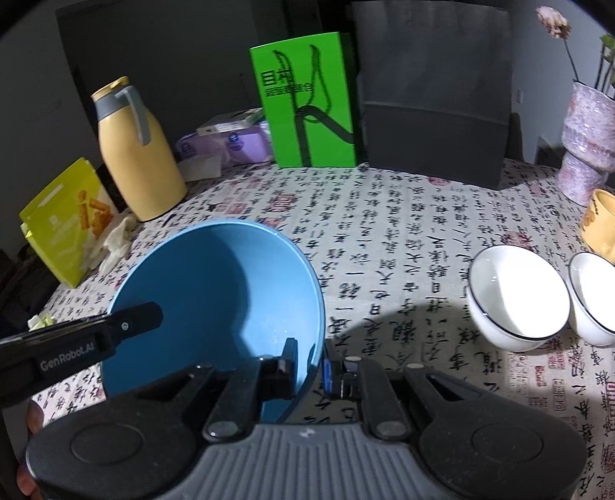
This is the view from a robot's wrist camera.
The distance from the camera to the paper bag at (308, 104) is 48.4 centimeters.
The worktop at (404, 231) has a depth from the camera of 39.6 centimeters.
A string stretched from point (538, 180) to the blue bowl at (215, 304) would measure 66.1 centimeters.
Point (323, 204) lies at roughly 47.8 centimeters from the camera.
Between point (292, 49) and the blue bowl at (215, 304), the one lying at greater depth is point (292, 49).
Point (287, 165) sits 60.3 centimeters from the camera.
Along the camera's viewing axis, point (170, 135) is 278.5 centimeters out.
